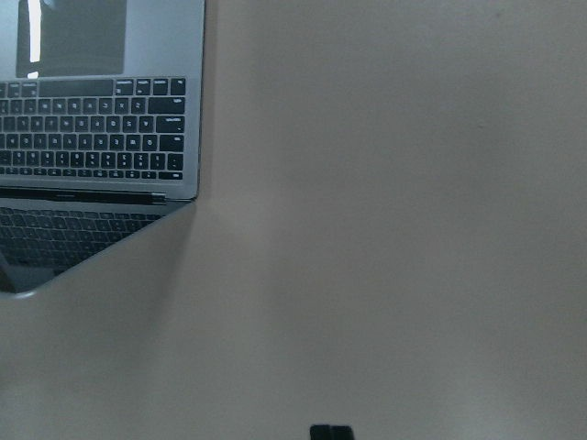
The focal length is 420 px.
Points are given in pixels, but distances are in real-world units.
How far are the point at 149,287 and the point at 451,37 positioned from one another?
14.77 inches

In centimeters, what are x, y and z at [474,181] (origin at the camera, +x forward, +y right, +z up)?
(36.5, 15.5, 3.2)

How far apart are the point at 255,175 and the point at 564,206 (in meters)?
0.270

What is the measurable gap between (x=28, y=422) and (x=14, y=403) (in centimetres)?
2.8

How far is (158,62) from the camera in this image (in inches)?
16.70

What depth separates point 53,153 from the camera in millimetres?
454

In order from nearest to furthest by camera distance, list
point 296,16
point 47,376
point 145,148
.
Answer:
point 296,16, point 145,148, point 47,376

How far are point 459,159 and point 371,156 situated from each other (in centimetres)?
7.6

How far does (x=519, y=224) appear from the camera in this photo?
0.358m

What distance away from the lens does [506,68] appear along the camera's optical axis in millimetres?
358

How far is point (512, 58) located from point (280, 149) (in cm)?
21.5

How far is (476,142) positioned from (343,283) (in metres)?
0.170

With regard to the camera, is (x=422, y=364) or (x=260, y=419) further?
(x=260, y=419)

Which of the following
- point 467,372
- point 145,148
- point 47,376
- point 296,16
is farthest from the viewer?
point 47,376

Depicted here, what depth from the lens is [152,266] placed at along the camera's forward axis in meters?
0.439

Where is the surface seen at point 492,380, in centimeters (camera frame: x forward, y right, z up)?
(36.5, 17.1, -14.0)

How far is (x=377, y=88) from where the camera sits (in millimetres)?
383

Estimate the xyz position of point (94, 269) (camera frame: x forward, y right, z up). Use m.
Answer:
(0.456, -0.215, -0.054)

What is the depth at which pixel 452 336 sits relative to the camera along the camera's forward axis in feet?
1.221

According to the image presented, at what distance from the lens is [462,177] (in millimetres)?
368

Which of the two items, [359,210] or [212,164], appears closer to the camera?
[359,210]

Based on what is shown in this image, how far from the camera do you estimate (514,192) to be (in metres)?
0.358

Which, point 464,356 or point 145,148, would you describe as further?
point 145,148
